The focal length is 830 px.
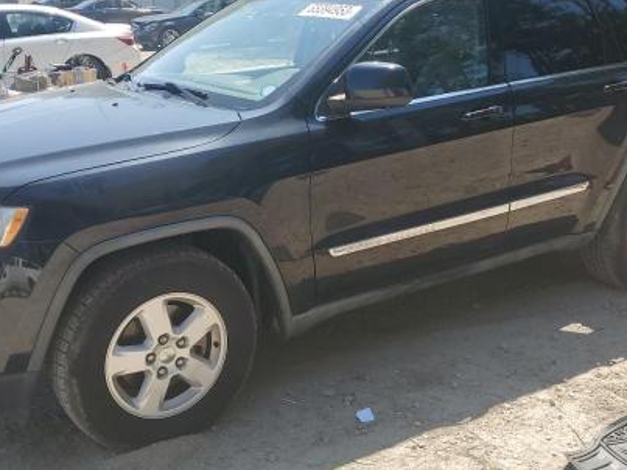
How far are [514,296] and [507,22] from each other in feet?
5.37

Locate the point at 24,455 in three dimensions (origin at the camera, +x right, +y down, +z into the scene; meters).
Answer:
(-1.18, 0.89, 3.39)

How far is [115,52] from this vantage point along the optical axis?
12357 mm

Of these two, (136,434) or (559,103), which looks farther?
(559,103)

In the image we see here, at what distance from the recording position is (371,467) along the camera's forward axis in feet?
10.6

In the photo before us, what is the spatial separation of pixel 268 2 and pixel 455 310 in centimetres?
199

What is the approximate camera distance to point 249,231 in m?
3.29

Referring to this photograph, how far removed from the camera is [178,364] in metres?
3.28

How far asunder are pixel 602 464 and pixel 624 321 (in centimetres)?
148

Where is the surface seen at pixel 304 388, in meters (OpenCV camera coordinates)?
(-0.04, 0.71, 3.87)

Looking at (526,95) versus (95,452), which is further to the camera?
(526,95)

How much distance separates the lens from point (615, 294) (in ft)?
16.0

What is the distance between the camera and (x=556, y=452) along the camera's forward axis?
333 centimetres

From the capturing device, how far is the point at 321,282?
358cm

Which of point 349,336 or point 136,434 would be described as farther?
point 349,336

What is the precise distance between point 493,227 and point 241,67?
1457 millimetres

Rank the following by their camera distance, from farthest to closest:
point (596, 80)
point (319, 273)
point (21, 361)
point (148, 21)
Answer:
point (148, 21) → point (596, 80) → point (319, 273) → point (21, 361)

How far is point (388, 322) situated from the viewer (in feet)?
14.9

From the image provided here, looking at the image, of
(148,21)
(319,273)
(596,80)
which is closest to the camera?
(319,273)

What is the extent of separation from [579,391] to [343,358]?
1.12 m

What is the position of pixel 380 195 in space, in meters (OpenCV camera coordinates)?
(0.29, -0.17, 3.63)

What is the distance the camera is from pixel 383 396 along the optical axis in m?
3.77

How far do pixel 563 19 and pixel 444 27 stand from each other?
82 centimetres
